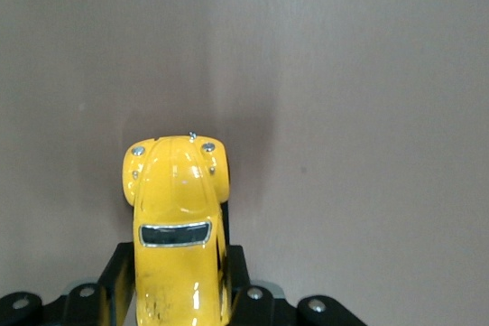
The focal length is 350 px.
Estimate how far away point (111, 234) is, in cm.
17.6
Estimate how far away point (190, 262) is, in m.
0.14
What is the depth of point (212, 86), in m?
0.17
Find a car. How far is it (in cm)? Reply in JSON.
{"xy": [178, 236], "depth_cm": 14.4}
